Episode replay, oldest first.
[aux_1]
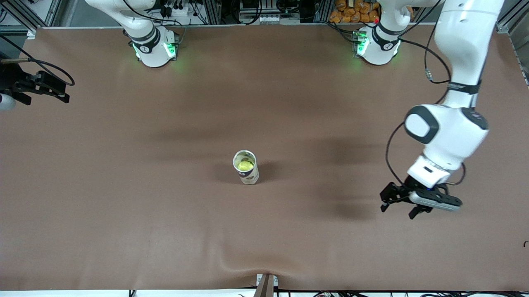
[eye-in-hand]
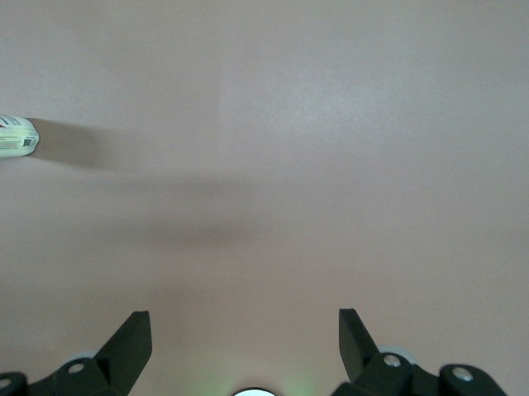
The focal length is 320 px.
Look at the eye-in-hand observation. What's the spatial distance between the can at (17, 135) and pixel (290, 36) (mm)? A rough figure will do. 503
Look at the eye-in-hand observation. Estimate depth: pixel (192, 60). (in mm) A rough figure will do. 574
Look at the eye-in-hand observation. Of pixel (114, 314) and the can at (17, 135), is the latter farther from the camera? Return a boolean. False
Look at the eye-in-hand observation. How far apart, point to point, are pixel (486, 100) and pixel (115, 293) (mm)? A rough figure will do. 816
